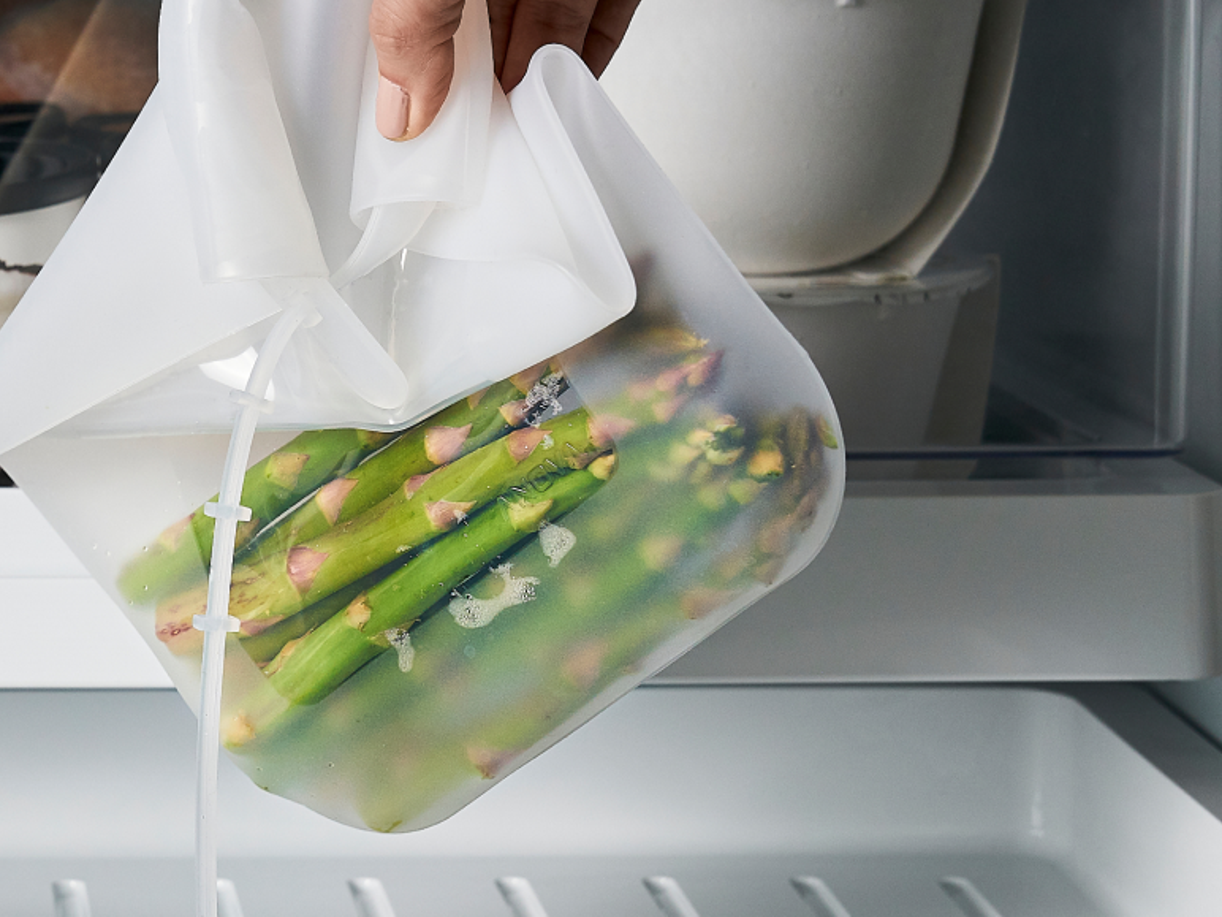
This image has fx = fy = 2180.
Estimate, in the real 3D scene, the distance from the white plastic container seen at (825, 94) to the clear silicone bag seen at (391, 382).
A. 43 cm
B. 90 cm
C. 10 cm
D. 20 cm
D. 20 cm
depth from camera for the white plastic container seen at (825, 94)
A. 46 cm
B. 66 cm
B. 66 cm
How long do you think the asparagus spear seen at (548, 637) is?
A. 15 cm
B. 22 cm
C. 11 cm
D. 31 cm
A. 15 cm
